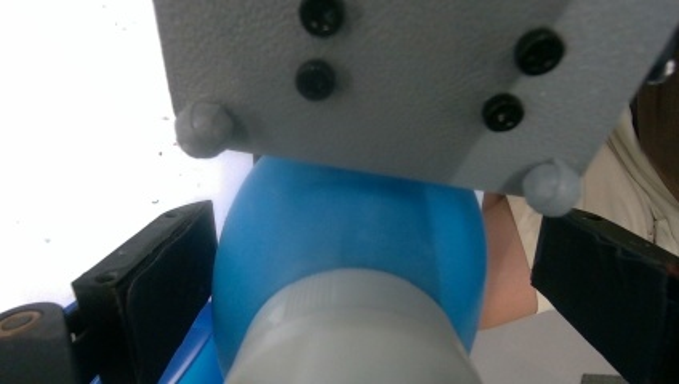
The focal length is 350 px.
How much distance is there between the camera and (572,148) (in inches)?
2.28

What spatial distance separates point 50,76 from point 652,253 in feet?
1.307

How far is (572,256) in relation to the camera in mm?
80

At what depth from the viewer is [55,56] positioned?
0.290 meters

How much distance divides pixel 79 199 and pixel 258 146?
0.339m

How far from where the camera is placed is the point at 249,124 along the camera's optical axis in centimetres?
7.0

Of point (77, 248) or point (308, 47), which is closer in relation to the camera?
point (308, 47)

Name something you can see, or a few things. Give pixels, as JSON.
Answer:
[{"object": "grey ribbed cap", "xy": [353, 336]}]

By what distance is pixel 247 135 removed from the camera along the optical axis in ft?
0.227

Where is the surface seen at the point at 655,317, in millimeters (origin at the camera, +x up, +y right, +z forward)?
(-23, 57, 63)

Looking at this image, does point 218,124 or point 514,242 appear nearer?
point 218,124

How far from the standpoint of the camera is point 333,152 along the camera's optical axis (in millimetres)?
63

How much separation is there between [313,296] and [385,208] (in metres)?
0.025

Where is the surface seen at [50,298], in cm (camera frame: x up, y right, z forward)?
(-10.8, -29.3, 35.0)

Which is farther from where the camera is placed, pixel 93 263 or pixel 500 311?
pixel 500 311

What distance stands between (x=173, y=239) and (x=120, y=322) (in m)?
0.021

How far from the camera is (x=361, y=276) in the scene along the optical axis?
66 mm

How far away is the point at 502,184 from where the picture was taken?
0.210 feet
